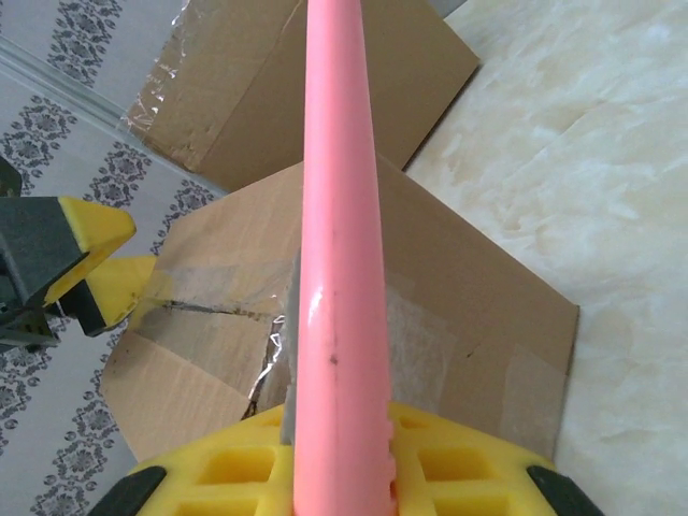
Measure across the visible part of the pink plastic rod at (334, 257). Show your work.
True size ≈ 1.2 cm
Endpoints: (302, 257), (382, 259)
Size in pixels = √((382 - 302)² + (259 - 257)²) = 80 px
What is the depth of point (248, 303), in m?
0.146
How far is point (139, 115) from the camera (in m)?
0.334
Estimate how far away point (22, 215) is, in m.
0.217
